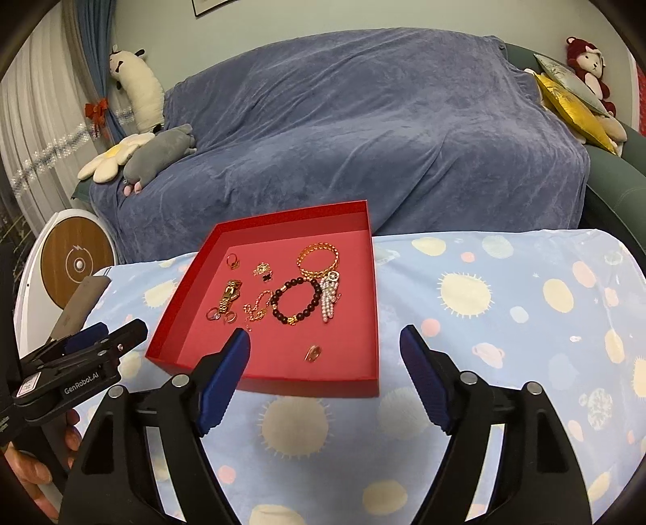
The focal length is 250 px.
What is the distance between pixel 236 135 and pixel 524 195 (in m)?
1.203

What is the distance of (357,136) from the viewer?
2.293 ft

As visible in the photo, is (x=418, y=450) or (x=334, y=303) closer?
(x=418, y=450)

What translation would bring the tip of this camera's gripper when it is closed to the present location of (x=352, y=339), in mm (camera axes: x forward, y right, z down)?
(106, 28, 40)

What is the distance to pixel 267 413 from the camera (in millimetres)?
194

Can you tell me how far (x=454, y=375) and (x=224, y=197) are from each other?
845 millimetres

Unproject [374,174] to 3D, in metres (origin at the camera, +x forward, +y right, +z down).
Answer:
(0.671, 0.146, -0.252)

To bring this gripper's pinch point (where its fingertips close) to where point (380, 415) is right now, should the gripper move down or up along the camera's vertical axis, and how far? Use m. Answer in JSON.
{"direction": "down", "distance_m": 0.092}

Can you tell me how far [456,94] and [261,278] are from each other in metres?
1.081

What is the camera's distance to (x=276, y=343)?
0.250 m

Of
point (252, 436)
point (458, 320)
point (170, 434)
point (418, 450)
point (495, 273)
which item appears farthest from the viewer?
point (495, 273)

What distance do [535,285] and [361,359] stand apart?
23.1cm

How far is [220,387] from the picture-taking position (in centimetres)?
7.3

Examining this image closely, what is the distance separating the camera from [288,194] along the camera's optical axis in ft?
2.426

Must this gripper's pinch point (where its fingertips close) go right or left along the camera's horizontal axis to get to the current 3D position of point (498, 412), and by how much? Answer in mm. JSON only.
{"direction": "right", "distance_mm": 55}

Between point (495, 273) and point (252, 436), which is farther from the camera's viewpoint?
point (495, 273)

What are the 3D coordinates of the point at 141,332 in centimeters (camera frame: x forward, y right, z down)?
(14.9, -14.1, 5.4)

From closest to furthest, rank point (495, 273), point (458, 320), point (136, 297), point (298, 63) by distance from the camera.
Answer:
1. point (458, 320)
2. point (495, 273)
3. point (136, 297)
4. point (298, 63)

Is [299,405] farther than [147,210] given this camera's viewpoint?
No

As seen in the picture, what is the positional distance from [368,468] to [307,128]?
988 millimetres

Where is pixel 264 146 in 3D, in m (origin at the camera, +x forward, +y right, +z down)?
(0.819, -0.215, -0.420)

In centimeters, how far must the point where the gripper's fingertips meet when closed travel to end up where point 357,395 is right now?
9.5

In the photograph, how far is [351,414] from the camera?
182mm

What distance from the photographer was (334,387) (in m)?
0.173

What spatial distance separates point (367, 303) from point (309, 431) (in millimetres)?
144

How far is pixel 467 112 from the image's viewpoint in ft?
2.359

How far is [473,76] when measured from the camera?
75.1 centimetres
